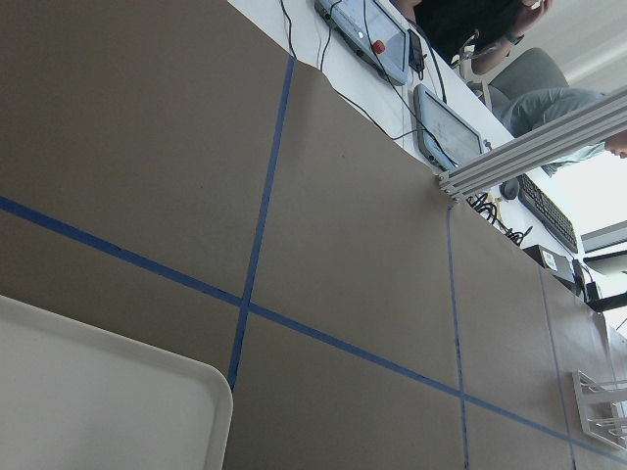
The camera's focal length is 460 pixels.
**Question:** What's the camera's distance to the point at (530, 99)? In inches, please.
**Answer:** 79.6 in.

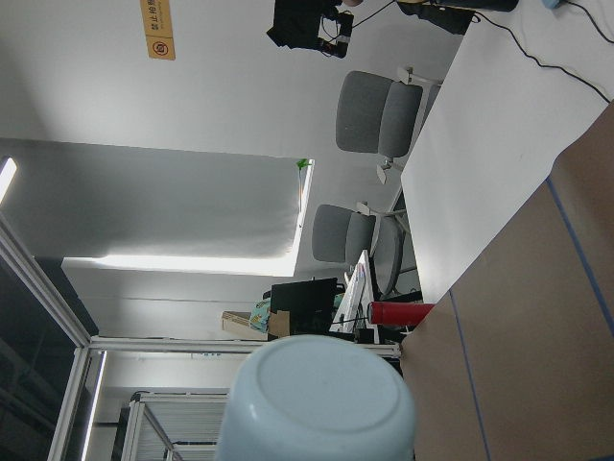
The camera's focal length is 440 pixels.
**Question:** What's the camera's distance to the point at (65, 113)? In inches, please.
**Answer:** 116.0 in.

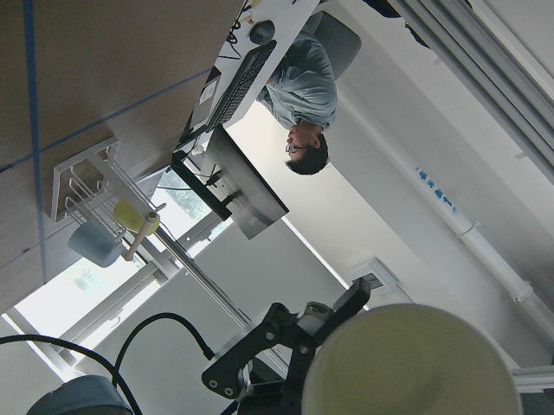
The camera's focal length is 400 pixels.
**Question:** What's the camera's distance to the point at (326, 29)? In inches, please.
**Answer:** 79.3 in.

